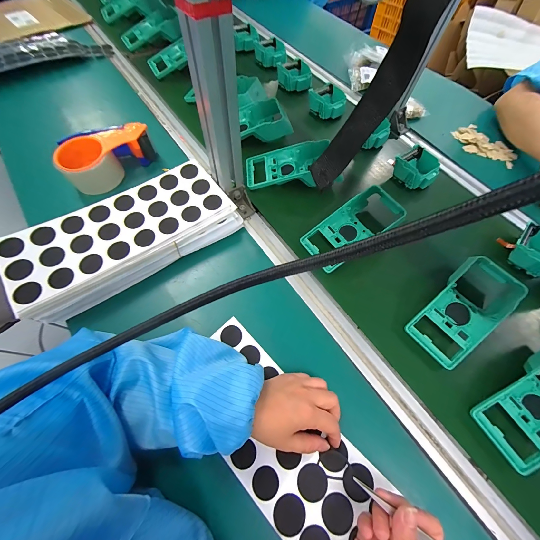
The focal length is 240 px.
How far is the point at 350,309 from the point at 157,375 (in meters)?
0.287

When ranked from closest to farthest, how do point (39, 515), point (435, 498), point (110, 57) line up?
point (39, 515)
point (435, 498)
point (110, 57)

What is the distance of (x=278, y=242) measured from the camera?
427 mm

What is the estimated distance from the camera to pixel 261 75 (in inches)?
27.21

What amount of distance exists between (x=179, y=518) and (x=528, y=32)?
1989 millimetres

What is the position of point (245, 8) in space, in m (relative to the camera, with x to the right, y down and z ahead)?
(-0.094, -1.002, 0.918)

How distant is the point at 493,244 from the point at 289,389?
486 millimetres

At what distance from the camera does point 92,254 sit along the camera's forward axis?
1.078ft

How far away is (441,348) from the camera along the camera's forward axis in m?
0.364

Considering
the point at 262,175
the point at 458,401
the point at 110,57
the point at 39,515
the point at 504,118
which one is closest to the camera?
the point at 39,515

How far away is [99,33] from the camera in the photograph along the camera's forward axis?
0.702 metres

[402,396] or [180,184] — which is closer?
[402,396]

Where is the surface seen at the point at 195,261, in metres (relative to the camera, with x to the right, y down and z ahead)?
(-0.123, -0.014, 0.396)

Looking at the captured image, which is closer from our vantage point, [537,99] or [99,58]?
[537,99]

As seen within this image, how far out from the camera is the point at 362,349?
35.2cm

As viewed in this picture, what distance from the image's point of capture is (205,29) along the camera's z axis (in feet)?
0.759

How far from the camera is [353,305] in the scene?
391mm

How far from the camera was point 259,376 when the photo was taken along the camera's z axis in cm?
25.9

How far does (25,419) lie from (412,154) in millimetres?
675

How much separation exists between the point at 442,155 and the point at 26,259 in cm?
79.1

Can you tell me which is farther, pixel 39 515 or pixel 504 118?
pixel 504 118

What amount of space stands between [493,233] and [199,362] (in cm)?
58.3

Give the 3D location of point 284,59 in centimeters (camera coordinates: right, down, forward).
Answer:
(4.0, -58.9, 67.1)
